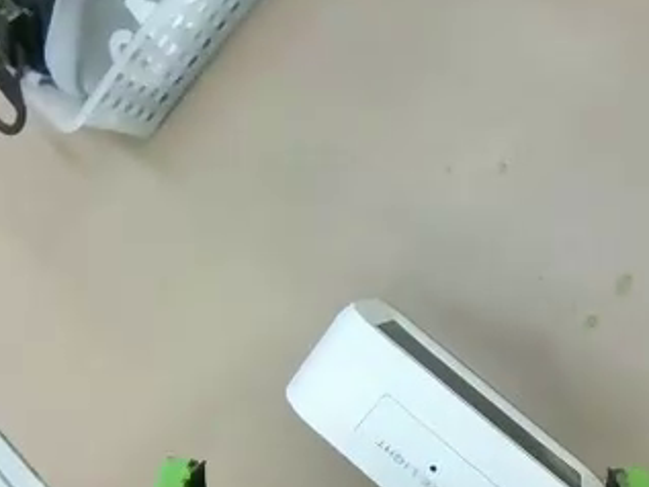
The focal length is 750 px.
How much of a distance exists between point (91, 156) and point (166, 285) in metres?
0.09

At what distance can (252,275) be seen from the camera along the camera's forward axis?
380 millimetres

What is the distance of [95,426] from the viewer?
410 millimetres

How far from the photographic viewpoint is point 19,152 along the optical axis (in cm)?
44.2

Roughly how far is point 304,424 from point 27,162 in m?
0.24

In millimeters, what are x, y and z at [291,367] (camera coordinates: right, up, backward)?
(-17, -62, -368)

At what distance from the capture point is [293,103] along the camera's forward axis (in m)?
0.37

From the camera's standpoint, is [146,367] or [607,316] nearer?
[607,316]

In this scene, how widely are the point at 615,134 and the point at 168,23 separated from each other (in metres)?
0.21

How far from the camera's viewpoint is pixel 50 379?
1.390ft

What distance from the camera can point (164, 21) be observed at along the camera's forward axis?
12.59 inches

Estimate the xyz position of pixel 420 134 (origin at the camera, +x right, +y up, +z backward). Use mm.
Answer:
(45, 52, -348)

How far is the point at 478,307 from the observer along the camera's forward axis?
0.33 meters

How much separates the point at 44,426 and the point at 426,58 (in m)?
0.30

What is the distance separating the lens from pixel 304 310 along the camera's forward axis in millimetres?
367

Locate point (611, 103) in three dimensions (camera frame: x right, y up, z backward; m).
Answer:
(0.129, 0.064, -0.316)

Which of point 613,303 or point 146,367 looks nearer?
point 613,303

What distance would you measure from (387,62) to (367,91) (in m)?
0.02

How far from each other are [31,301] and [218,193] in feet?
0.48

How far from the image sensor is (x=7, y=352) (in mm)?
434
